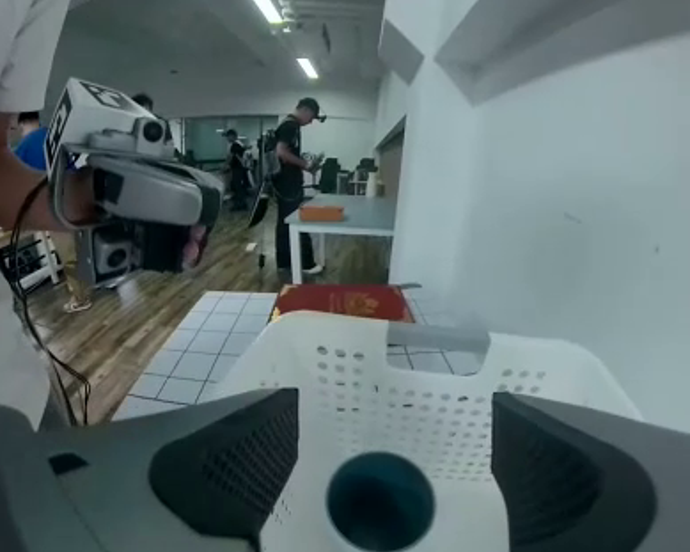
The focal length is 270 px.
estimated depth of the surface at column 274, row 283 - 2606 mm
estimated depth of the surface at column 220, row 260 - 3069 mm
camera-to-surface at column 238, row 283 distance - 2570 mm
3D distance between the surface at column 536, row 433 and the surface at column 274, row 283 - 2655 mm
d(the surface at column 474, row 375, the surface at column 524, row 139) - 594 mm
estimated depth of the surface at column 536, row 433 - 55 mm
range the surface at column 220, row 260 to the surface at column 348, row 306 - 2918 mm
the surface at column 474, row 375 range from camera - 200 mm
